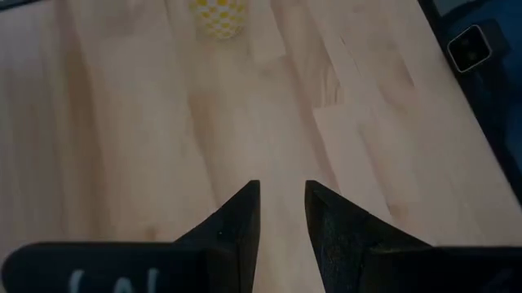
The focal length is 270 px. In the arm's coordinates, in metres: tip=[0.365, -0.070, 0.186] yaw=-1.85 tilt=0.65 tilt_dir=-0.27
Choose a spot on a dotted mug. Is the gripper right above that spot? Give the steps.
Dotted mug: at (218, 16)
Going straight down, the gripper lands at: (273, 218)
Offset right in the image ≈ -0.057 m
Offset up in the image ≈ 0.200 m
Image right, in the arm's axes = (cos(yaw), sin(yaw)) = (cos(-1.85), sin(-1.85)) = (-0.276, -0.961)
Image up, in the arm's axes = (-sin(yaw), cos(yaw)) = (0.961, -0.276)
Move = offset right × image right + offset up × image up = -0.057 × (-0.276, -0.961) + 0.200 × (0.961, -0.276) = (0.208, 0.000) m
Target = tip + move = (0.365, -0.070) + (0.208, 0.000) = (0.573, -0.070) m
Distance to move = √(0.208² + 0.000²) = 0.208 m
Lined up (within 0.02 m)? 0.208 ≥ 0.02, so no
